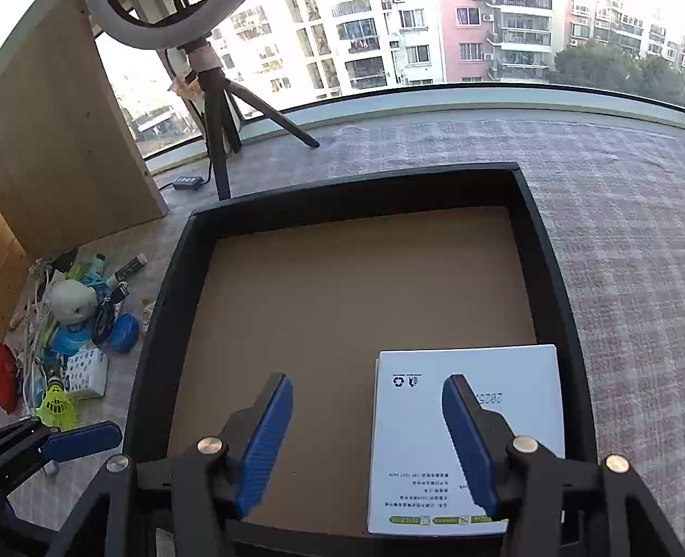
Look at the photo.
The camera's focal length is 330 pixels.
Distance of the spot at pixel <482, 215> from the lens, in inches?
12.6

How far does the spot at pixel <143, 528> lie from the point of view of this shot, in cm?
5.0

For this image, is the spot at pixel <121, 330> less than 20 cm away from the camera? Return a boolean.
False

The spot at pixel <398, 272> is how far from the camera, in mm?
317

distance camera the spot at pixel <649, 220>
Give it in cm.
26.8

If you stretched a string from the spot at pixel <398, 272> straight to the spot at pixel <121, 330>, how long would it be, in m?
0.353

